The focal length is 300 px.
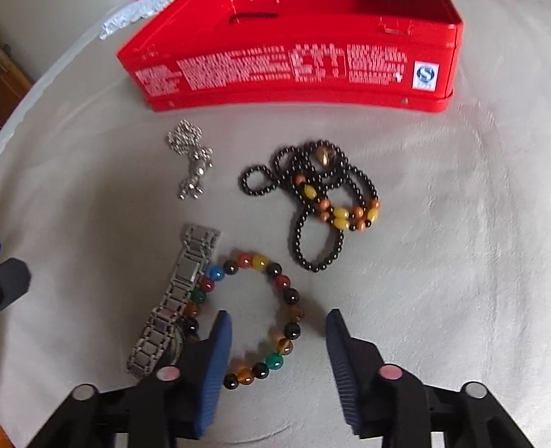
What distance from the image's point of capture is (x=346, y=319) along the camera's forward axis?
0.128 m

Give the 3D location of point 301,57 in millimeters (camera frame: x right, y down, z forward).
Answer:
(16, -104, 162)

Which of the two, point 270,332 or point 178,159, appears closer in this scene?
point 270,332

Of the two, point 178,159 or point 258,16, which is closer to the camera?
point 178,159

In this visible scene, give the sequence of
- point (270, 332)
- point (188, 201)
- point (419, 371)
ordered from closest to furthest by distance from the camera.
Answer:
1. point (419, 371)
2. point (270, 332)
3. point (188, 201)

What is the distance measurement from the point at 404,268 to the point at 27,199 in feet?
1.239

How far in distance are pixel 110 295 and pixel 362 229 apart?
0.514 ft

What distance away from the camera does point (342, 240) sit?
0.145m

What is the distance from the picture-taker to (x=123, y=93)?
0.919 ft

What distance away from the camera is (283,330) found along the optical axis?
13.2cm

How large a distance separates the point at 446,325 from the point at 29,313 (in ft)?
0.988

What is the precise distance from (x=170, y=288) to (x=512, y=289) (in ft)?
0.601

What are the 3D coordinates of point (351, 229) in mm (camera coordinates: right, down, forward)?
(37, 2, 141)

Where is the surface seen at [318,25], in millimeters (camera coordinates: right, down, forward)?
(24, -113, 138)

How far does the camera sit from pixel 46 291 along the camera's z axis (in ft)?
0.598

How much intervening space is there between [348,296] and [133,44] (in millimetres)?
256

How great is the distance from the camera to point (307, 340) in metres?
0.127

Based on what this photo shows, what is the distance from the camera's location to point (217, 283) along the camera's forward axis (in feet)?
0.494

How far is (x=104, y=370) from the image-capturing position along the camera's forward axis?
0.142m

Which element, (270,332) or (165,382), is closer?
(165,382)

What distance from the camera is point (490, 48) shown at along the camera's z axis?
192 millimetres

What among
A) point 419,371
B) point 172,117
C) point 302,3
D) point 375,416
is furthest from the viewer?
point 302,3

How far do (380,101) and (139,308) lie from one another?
0.200m
